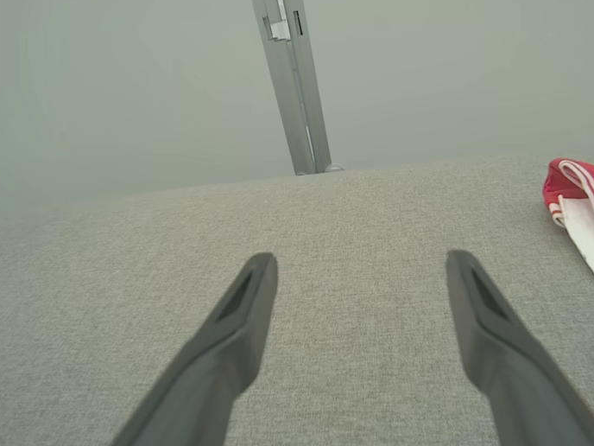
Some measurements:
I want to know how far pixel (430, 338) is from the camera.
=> approximately 9.1 inches
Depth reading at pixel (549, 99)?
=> approximately 25.6 inches
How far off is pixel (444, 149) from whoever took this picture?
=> approximately 28.9 inches
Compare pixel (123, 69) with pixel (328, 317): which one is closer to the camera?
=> pixel (328, 317)
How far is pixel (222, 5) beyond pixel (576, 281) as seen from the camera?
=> approximately 17.4 inches
